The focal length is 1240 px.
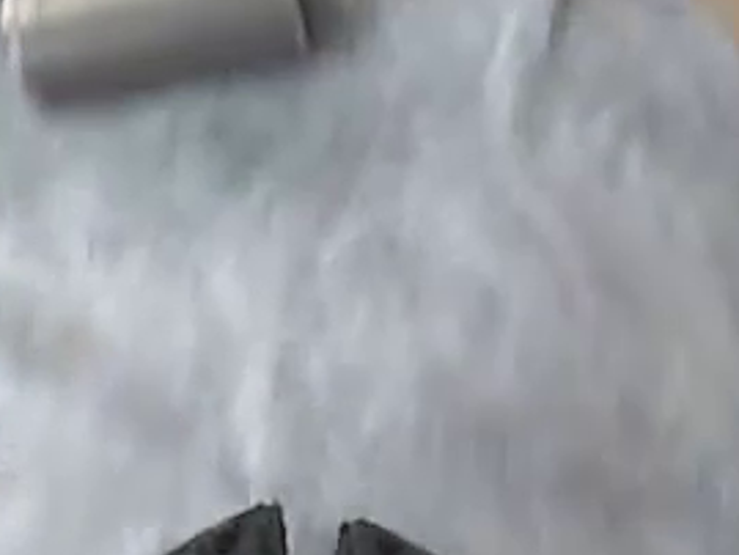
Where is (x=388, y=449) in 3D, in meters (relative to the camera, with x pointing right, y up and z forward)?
(0.003, -0.023, 0.161)

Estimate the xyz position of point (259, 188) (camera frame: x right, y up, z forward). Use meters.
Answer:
(-0.014, 0.011, 0.161)

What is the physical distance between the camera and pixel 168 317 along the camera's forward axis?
0.16m

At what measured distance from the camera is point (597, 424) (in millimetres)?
160

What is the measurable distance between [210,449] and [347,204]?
0.04m

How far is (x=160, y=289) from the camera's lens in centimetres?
16.1

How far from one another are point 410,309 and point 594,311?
0.94 inches

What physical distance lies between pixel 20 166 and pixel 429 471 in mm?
66

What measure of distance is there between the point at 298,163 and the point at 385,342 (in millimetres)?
26

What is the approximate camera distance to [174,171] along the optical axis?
16.1 cm

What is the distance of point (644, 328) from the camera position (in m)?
0.16

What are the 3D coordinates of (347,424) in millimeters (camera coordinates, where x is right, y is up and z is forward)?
(-3, -19, 161)

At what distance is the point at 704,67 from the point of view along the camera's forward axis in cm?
16.1

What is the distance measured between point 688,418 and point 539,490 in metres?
0.02

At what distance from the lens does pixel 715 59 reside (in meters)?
0.16

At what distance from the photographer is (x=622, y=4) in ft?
0.53

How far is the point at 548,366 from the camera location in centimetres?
16.0

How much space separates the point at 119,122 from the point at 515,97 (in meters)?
0.05
